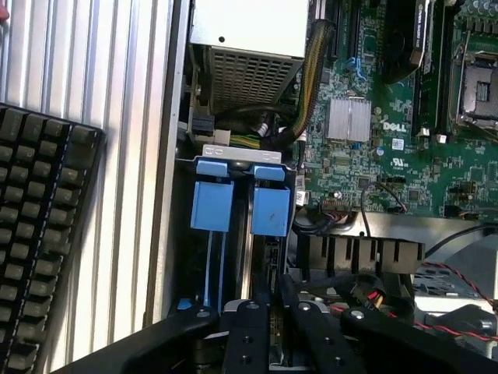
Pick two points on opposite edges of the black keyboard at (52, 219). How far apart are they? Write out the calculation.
True size: about 21.4 cm
Edge pixels: (52, 117), (52, 336)
Size in pixels = 336 - 117 = 219 px
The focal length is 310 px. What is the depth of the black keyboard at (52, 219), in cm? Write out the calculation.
Depth = focal length * true size / size in pixels = 310 * 21.4 / 219 = 30.3 cm
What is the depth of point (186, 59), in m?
0.166
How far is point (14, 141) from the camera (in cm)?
27.7
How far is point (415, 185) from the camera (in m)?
0.331
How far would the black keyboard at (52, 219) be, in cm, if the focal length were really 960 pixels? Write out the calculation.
Depth = focal length * true size / size in pixels = 960 * 21.4 / 219 = 93.8 cm
